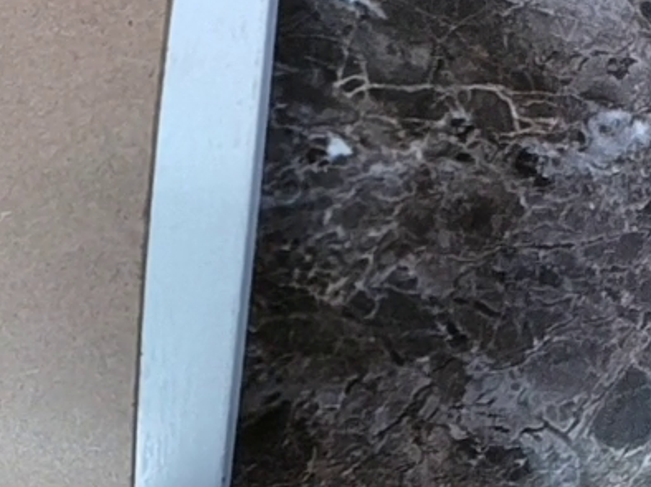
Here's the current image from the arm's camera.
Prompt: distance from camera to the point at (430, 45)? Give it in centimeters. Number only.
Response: 9.8

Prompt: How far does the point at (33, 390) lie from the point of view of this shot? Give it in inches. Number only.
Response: 3.8

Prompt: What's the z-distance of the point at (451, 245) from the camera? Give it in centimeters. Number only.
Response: 10.0

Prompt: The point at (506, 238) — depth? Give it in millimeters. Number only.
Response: 100

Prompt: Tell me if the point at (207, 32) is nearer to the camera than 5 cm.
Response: No

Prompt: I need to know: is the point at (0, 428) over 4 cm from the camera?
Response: Yes

